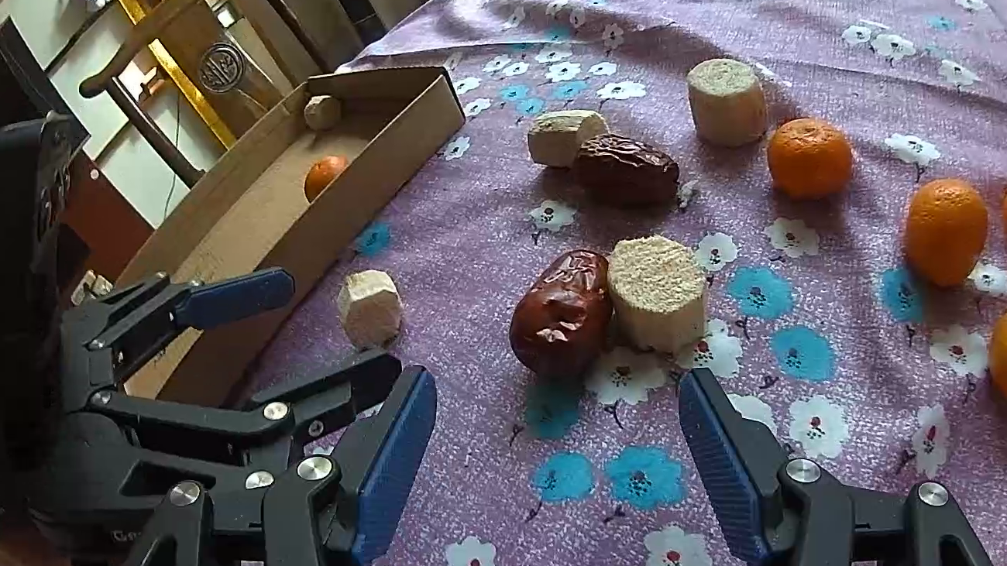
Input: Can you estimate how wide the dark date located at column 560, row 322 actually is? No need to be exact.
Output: 3 centimetres.
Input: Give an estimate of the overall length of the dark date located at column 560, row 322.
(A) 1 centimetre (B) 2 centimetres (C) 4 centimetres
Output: C
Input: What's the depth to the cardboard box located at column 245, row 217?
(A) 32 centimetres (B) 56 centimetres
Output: A
